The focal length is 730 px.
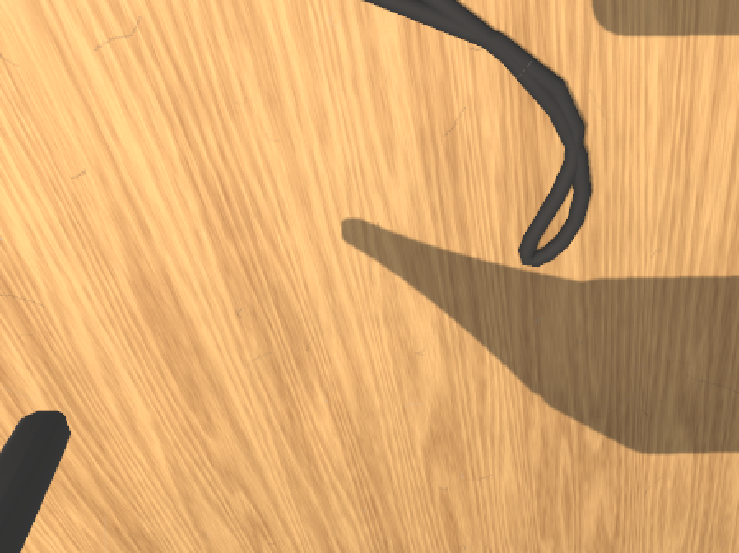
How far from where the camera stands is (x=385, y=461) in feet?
0.838

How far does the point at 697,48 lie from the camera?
171mm

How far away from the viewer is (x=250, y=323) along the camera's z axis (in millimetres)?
216

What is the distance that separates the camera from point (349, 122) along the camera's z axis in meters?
0.180

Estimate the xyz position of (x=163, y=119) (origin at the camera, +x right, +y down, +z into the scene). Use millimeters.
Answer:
(-50, -38, 178)

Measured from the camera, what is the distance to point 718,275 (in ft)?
0.694

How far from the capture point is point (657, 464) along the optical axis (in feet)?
0.859

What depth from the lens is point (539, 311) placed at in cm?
21.7

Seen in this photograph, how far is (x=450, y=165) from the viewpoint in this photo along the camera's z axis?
0.187m

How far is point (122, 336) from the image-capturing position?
0.714 feet
